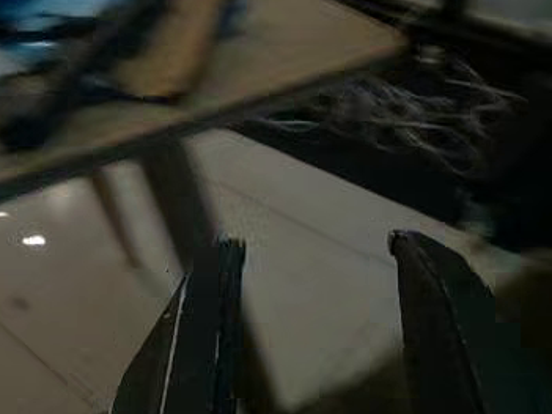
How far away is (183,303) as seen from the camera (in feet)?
0.285

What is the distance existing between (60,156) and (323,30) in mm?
209

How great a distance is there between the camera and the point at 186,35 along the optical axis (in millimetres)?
384

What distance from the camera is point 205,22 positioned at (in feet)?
1.296

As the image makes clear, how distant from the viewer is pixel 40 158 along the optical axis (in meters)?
0.303

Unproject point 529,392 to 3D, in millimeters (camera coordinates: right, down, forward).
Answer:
(28, 21, 74)

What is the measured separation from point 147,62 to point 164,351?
0.308 m

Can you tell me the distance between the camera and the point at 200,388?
73 millimetres

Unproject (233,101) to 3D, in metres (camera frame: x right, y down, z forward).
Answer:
(-0.024, -0.059, 0.354)

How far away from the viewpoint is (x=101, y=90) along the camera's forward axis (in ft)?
1.113

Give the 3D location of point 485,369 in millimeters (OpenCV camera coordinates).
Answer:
(24, 19, 75)

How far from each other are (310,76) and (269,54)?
0.117 ft

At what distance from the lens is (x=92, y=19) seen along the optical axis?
397 mm

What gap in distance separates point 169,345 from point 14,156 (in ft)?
0.820

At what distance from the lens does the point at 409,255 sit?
0.102 meters

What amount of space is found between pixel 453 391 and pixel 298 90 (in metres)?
0.310

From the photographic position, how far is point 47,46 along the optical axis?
0.380 metres
